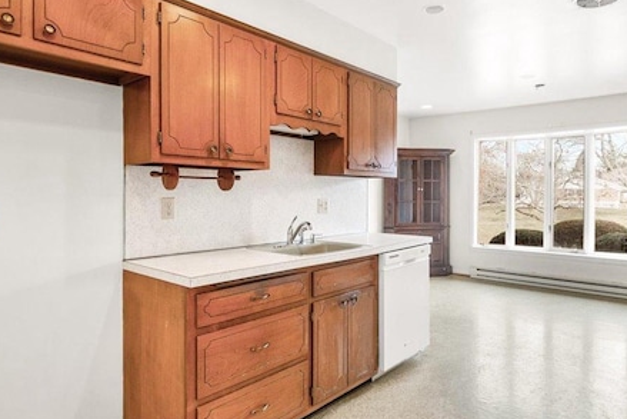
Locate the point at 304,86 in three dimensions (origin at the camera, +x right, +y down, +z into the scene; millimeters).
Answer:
(-40, -788, 2855)

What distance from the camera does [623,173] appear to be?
5148 mm

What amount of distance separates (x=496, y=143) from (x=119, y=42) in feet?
18.7

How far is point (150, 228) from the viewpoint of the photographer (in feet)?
8.08

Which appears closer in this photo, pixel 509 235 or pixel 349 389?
pixel 349 389

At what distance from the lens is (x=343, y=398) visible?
2.73 meters

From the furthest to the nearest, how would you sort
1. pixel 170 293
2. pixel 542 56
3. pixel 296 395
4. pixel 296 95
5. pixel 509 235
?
pixel 509 235
pixel 542 56
pixel 296 95
pixel 296 395
pixel 170 293

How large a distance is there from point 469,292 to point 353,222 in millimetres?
2670

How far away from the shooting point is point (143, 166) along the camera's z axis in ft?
8.00

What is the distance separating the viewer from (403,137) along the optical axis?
23.9ft

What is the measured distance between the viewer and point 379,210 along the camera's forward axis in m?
6.73

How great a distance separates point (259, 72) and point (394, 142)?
145cm

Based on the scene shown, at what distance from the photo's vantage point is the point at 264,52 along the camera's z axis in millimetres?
2637

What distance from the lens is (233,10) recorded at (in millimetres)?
2620

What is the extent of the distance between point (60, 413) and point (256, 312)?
3.32ft

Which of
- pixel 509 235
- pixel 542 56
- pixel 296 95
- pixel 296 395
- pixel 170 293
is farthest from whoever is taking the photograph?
pixel 509 235

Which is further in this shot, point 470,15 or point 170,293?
point 470,15

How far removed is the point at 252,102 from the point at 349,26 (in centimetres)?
129

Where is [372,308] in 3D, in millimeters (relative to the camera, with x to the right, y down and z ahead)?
(403, 667, 2854)

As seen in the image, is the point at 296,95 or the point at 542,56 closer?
the point at 296,95

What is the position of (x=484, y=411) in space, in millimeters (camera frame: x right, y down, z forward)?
(1038, 1220, 2443)

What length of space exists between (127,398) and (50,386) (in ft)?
1.15

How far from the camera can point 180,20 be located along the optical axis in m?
2.27
